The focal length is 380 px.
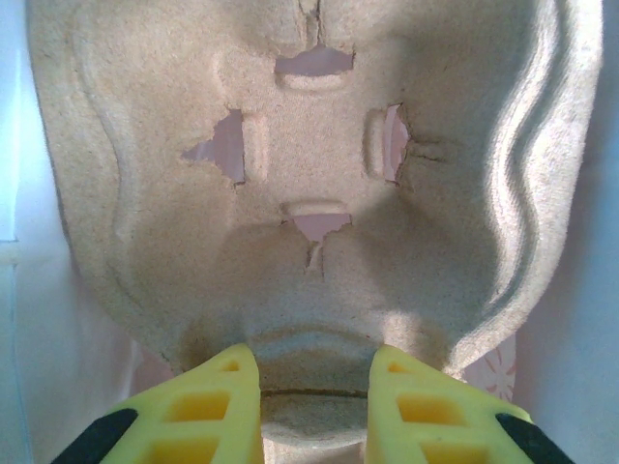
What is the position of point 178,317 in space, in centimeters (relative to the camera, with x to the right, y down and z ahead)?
(-3.2, 2.1, 9.1)

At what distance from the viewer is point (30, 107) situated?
7.0 cm

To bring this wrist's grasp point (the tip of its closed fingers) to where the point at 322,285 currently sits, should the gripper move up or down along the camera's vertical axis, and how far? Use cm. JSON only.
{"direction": "up", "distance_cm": 2.0}

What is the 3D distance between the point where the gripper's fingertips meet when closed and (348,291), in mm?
21

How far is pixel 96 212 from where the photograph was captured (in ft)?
0.259

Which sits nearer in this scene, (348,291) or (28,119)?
(28,119)

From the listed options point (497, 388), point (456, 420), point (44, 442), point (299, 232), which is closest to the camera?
point (456, 420)

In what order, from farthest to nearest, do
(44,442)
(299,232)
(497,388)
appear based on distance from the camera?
(497,388), (299,232), (44,442)

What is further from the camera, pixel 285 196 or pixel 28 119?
pixel 285 196

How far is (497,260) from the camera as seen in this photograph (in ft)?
0.259

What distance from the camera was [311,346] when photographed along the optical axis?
85 millimetres

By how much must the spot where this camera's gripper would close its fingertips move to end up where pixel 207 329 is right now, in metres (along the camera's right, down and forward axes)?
(-0.027, -0.010, 0.001)

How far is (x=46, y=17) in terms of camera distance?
0.067 meters

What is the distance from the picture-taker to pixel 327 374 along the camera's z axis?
8.5 cm

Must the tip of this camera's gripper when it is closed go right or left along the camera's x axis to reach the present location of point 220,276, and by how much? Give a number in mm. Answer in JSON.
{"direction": "left", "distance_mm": 25}

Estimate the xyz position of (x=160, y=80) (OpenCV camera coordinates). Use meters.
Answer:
(-0.032, -0.032, 0.080)

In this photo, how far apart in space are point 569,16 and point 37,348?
0.120m

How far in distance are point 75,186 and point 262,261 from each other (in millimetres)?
48

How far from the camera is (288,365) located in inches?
3.27

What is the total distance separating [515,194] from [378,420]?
0.164 ft

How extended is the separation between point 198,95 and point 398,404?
0.080 m

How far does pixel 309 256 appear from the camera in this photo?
0.104 meters

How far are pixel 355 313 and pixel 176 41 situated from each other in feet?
0.236

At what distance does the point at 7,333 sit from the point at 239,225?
0.057 m

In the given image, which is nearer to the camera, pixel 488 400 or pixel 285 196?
pixel 488 400

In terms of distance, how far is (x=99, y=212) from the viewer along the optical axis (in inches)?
3.11

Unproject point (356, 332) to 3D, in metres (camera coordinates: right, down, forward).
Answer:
(0.011, 0.023, 0.088)
